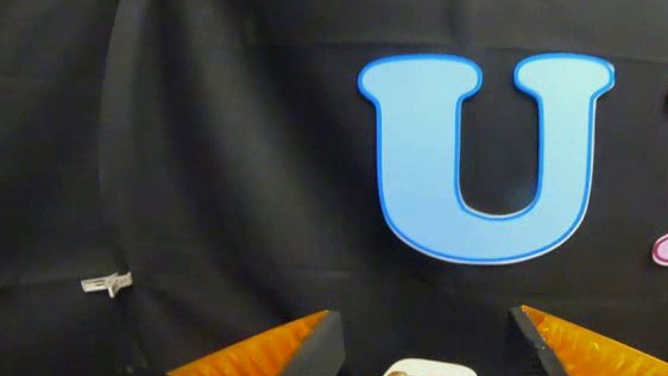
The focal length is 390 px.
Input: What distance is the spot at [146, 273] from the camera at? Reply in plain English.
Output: About 65.9 cm.
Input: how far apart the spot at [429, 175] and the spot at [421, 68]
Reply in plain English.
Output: ~14.9 cm
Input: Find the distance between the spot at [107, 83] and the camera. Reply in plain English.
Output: Somewhere near 60.8 cm.
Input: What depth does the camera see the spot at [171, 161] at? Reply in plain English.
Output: Roughly 60.9 cm.
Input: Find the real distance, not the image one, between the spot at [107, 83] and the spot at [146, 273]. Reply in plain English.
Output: The distance is about 40.0 cm.
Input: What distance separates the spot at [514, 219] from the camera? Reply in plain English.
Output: Roughly 41.8 cm from the viewpoint.
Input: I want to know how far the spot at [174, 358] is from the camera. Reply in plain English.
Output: 67.8 cm.
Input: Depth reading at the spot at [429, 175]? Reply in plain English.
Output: I'd estimate 45.0 cm.
